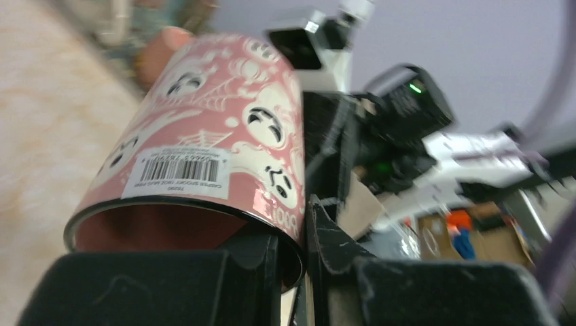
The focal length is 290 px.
Was the camera aimed too far left to have the ghost cup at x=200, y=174 centred?
no

Counting pixel columns from the left edge, does the ghost cup come after the middle column?
no

